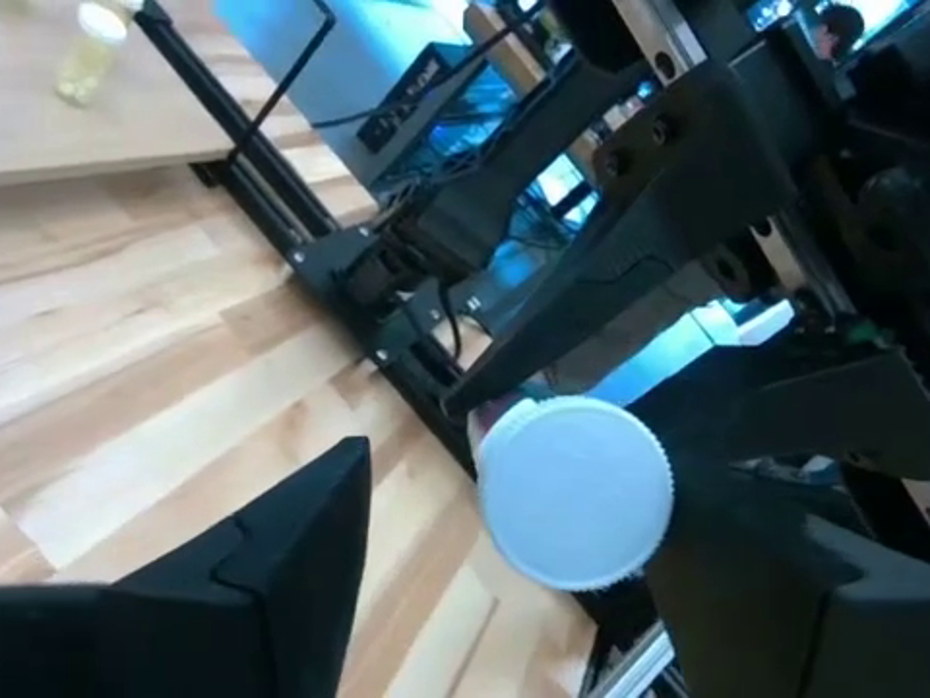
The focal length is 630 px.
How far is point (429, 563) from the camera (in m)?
0.47
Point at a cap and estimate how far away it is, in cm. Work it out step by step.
Position in the image: (576, 474)
Edge pixels: (566, 398), (587, 587)
Size in pixels = sqrt((587 - 566)^2 + (587 - 398)^2) = 190 px
Physical size: about 2.5 cm
Depth = focal length * physical size / size in pixels = 630 * 2.5 / 190 = 8.3 cm
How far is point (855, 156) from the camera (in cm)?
12.0
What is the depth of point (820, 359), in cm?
12.6
